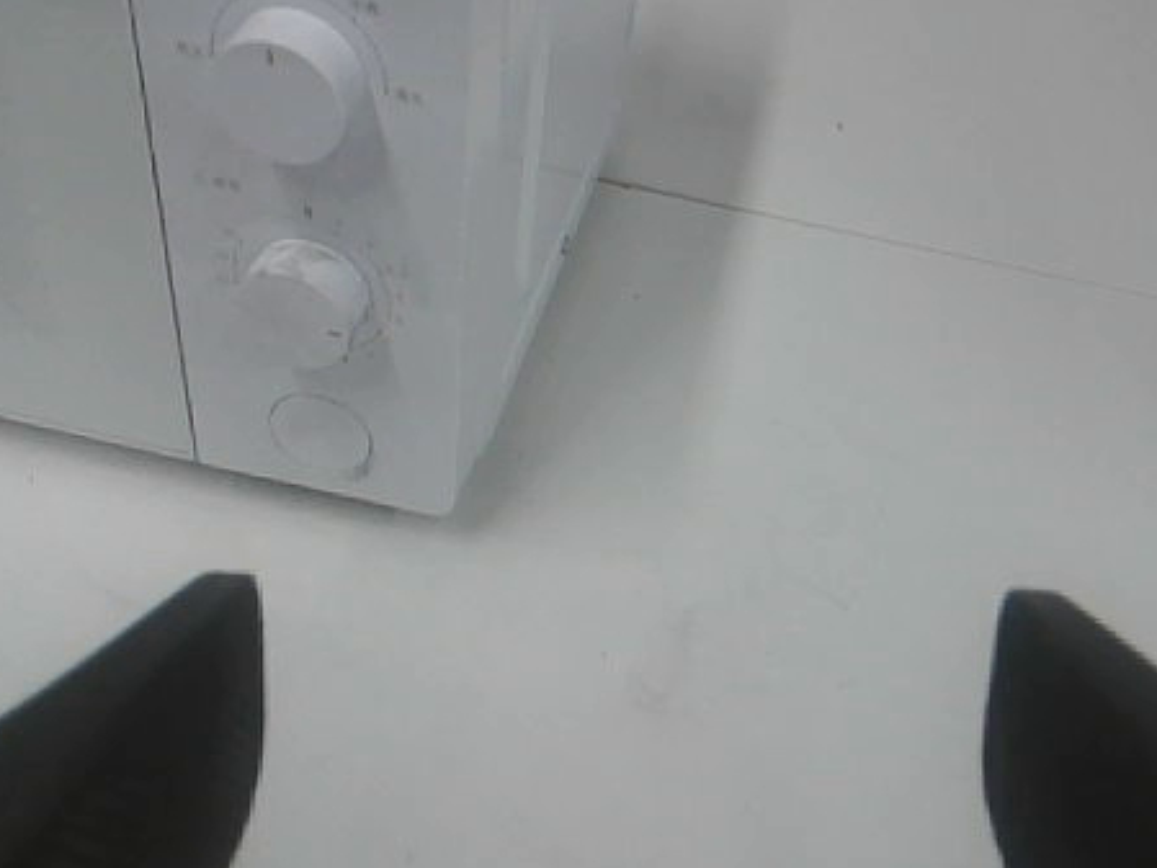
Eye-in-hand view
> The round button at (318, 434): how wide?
around 0.03 m
